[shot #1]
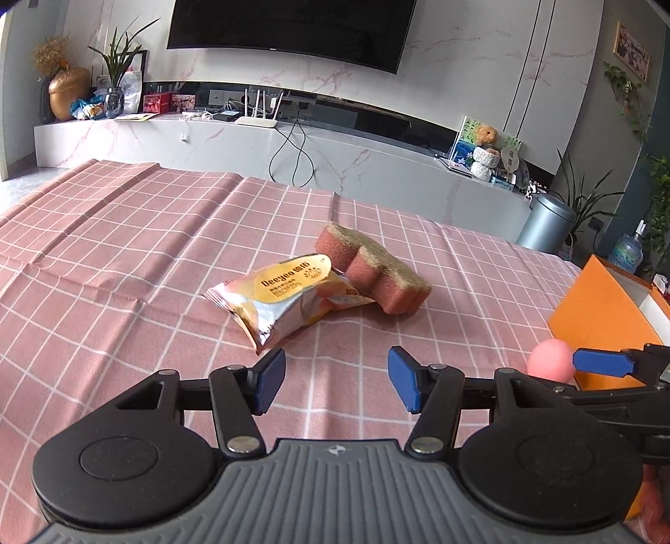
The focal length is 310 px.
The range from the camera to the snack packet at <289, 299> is 23.6 cm.
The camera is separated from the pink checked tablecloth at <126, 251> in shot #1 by 29.1 cm.
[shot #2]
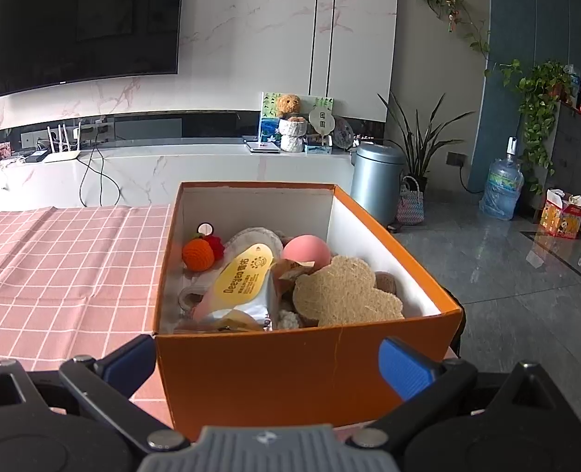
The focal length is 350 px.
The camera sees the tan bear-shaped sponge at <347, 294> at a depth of 29.2 cm.
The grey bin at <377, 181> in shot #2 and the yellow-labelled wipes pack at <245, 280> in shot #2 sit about 139.8 cm from each other.
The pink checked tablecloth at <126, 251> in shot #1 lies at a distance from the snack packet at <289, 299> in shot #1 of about 21.2 cm.
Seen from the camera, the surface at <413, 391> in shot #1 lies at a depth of 10.0 cm.
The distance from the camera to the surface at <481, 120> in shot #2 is 207.8 cm.
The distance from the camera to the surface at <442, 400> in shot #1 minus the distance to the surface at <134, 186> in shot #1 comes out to -33.2 cm.
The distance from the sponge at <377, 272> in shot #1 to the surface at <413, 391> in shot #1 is 17.9 cm.
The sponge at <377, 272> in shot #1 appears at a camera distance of 27.2 cm.
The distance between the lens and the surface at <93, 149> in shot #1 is 128.2 cm.
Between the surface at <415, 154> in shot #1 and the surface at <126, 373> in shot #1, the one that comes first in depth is the surface at <126, 373> in shot #1.
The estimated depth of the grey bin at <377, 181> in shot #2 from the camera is 157.8 cm.
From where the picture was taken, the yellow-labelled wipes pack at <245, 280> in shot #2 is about 28.5 cm away.
